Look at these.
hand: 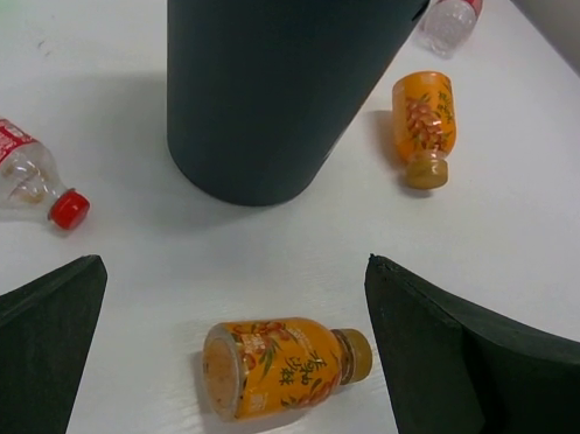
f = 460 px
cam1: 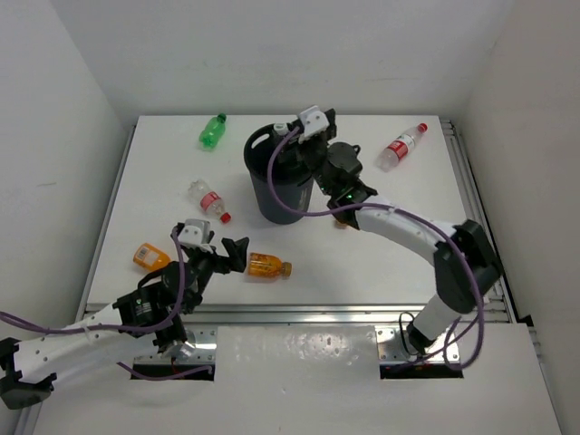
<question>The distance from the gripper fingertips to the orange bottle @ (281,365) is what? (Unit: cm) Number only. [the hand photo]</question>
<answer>16.4</answer>
